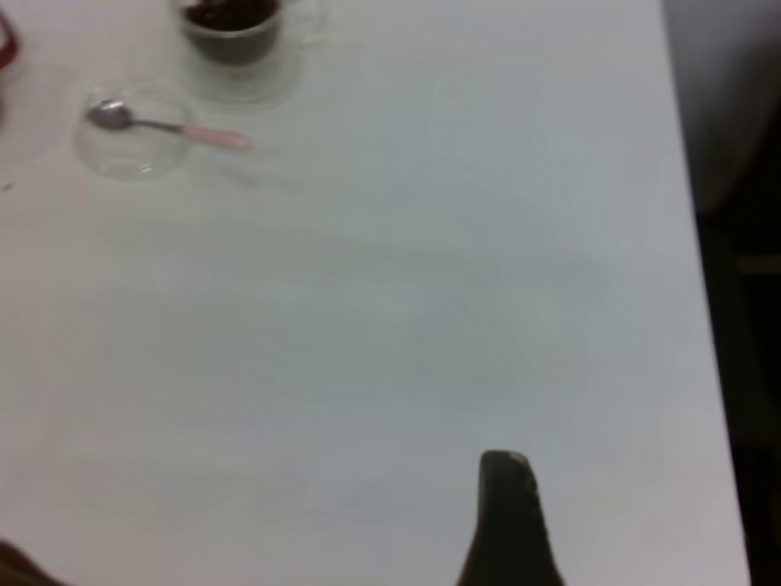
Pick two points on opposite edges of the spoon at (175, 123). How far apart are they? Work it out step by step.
Physical size: about 12.0 cm
Edge pixels: (87, 110), (245, 135)
Size in the image = sqrt((245 - 87)^2 + (135 - 110)^2) = 160 px
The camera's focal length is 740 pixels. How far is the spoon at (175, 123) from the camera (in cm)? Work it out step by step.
Depth = focal length * physical size / size in the image = 740 * 12.0 / 160 = 55.5 cm
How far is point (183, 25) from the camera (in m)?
0.54
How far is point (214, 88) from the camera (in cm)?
59.4
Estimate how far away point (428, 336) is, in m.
0.51
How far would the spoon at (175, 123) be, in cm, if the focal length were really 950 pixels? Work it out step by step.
Depth = focal length * physical size / size in the image = 950 * 12.0 / 160 = 71.2 cm
